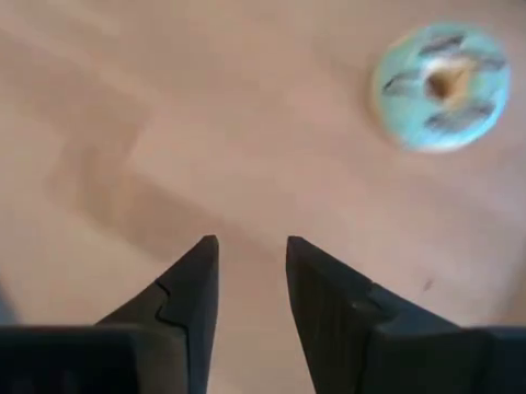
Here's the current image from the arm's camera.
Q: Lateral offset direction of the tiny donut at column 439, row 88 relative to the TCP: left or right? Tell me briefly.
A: Hmm, right.
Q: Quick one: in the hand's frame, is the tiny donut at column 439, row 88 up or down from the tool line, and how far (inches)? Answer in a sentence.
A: It's 1.6in up.
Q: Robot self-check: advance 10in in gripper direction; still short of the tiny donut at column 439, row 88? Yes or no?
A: No
